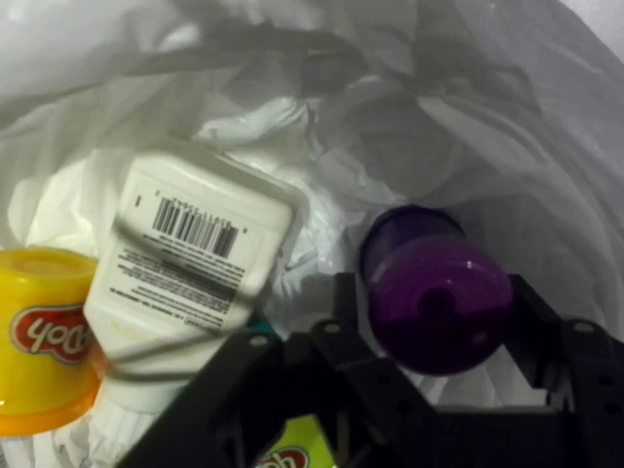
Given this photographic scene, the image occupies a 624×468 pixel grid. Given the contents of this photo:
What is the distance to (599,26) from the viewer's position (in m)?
0.172

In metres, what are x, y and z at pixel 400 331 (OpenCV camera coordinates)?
(0.027, 0.030, 0.144)

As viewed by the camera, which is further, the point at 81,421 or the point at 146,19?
the point at 81,421

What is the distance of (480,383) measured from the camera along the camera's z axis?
203 millimetres

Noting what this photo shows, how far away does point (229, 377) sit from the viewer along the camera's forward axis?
10.3 cm

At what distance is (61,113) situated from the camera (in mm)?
183

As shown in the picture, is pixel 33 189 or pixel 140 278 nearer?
pixel 140 278

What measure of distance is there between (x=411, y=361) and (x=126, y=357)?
104 mm

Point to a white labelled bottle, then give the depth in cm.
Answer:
[177,253], 16.3 cm

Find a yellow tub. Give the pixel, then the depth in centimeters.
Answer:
(28,338), 17.2 centimeters

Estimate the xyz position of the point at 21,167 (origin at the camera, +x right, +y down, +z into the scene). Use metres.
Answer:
(-0.110, -0.025, 0.189)

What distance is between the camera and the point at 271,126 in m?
0.178

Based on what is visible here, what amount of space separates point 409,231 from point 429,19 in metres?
0.074

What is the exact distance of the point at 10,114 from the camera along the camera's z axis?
0.183m

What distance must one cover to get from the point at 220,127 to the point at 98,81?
0.046 meters

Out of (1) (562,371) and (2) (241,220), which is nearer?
(1) (562,371)

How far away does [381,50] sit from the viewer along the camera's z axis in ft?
0.551

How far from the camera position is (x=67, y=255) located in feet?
0.640

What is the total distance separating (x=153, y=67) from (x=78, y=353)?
10.9 centimetres
